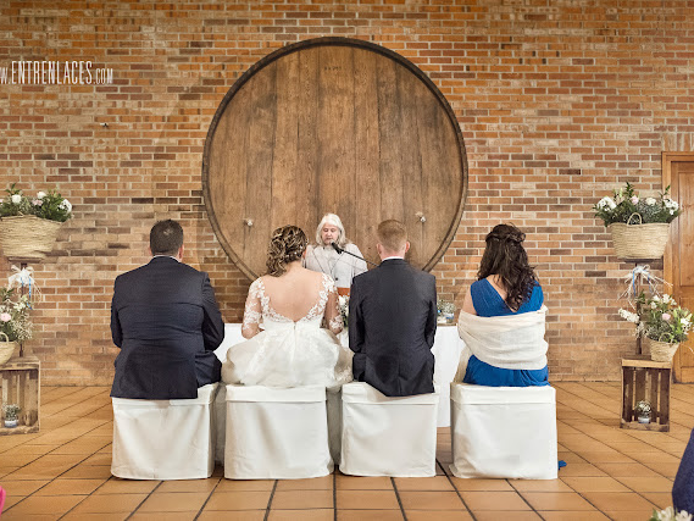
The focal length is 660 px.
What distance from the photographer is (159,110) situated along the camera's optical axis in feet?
15.8

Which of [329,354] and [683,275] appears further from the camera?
[683,275]

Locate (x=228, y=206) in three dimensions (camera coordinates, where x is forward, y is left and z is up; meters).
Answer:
(4.40, 0.79, 0.36)

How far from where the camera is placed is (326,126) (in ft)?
14.5

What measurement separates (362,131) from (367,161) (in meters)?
0.21

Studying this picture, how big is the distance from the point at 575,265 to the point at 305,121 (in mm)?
2274

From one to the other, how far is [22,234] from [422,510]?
2.65m

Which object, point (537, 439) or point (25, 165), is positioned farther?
point (25, 165)

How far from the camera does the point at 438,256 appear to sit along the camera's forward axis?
4.41 metres

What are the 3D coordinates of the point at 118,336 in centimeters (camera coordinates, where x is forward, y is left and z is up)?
(278, 96, -32)

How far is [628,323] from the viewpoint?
504 centimetres

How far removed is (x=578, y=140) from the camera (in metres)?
5.00

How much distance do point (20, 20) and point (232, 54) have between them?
156 centimetres

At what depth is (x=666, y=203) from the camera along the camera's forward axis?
3804mm

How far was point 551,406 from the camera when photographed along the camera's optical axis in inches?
107

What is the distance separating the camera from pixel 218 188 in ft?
14.4

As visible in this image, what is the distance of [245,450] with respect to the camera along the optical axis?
2699mm

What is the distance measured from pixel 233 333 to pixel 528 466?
1.59 meters

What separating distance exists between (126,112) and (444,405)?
10.1ft

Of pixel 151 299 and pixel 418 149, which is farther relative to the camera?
pixel 418 149

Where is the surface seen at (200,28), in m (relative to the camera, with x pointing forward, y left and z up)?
(4.83, 1.07, 1.69)
